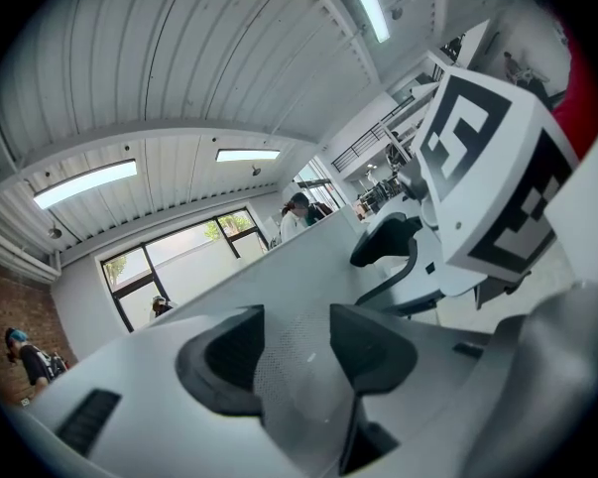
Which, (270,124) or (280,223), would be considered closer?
(270,124)

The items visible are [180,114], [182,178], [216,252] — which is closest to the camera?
[180,114]

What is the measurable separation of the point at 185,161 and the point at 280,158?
85.15 inches

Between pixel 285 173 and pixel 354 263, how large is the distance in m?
4.390

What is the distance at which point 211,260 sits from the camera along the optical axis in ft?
9.543

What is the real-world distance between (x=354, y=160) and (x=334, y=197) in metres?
1.915

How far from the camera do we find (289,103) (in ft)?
6.100

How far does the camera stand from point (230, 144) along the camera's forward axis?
2018 millimetres

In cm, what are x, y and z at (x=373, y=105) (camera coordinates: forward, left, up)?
(454.3, -312.8, 550.5)

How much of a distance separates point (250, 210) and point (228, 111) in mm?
2591

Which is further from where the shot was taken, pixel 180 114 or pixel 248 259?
pixel 248 259

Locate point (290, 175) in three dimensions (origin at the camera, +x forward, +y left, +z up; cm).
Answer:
(403.3, 25.0, 182.2)

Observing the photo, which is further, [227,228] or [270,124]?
[227,228]

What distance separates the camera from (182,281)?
238.4cm

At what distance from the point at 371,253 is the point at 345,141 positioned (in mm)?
7094

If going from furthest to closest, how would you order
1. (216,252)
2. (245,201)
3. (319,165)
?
(319,165), (245,201), (216,252)

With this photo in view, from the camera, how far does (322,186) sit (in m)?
5.315

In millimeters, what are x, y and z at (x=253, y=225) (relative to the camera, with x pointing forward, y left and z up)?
(3929, 1234, 360)

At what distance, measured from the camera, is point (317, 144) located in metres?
3.203

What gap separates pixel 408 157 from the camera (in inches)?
79.75

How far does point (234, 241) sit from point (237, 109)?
271.6cm

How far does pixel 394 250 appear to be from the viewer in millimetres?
165

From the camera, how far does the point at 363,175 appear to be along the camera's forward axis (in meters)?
5.678
